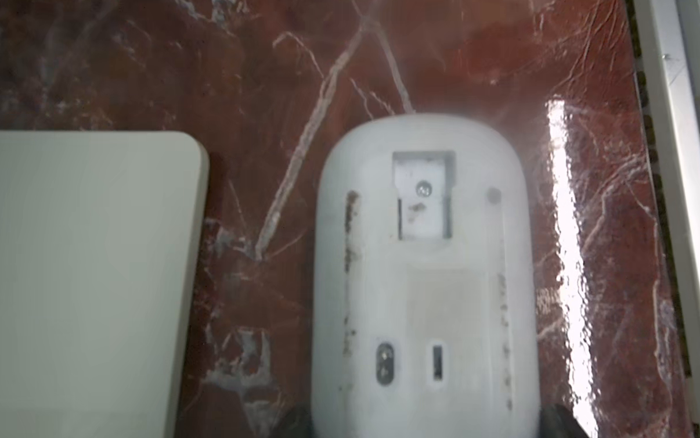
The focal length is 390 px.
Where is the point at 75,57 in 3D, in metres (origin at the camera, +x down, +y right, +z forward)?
(-0.060, -0.105, 0.175)

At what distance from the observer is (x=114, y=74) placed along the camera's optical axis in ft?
0.557

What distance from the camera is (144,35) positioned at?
17.0 cm

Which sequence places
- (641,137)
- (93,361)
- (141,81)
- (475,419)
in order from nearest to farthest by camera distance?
1. (475,419)
2. (641,137)
3. (93,361)
4. (141,81)

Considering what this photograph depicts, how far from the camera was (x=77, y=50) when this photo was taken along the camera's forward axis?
6.90 inches

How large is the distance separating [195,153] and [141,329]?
0.055 metres

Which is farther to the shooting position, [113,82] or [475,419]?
[113,82]

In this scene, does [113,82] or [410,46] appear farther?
[113,82]

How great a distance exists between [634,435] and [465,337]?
0.258 ft

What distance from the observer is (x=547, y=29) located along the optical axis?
135 mm

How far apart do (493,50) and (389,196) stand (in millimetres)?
86

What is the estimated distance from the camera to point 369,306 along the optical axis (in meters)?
0.087

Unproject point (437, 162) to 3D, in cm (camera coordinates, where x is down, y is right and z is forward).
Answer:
(-1.3, 2.2, 9.2)

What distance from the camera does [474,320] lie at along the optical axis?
8.3 cm

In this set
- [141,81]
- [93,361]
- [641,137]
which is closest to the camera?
[641,137]

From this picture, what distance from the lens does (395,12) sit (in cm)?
14.9

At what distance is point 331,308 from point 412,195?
3.0cm

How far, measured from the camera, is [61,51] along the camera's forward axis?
0.580 ft

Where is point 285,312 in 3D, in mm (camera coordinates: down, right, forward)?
(29, -20, 140)

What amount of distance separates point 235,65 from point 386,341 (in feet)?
0.397

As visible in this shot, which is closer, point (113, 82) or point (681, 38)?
point (681, 38)

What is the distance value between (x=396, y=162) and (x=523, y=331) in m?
0.047

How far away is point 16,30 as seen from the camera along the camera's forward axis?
0.600 feet
